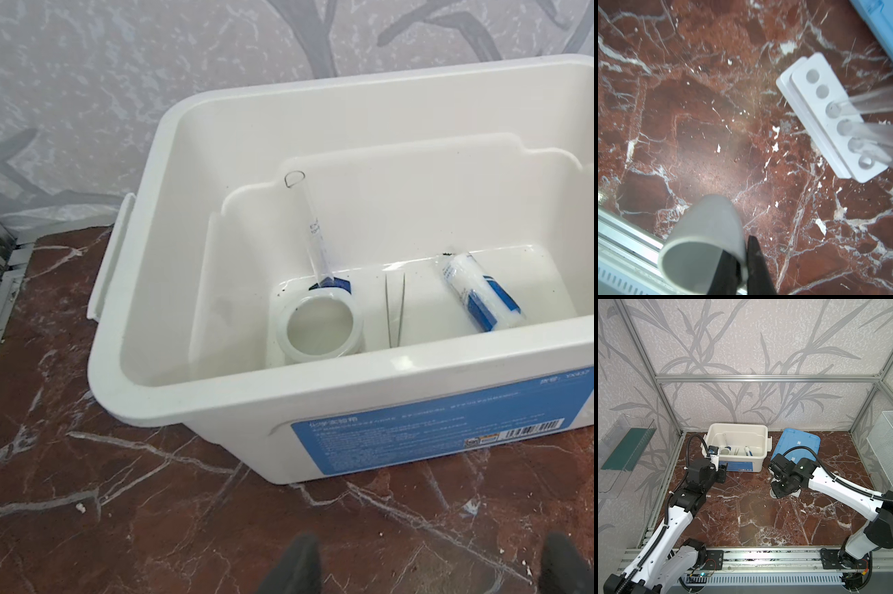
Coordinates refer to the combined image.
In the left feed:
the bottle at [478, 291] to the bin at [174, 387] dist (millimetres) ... 258
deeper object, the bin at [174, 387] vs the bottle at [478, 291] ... bottle
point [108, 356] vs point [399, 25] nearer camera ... point [108, 356]
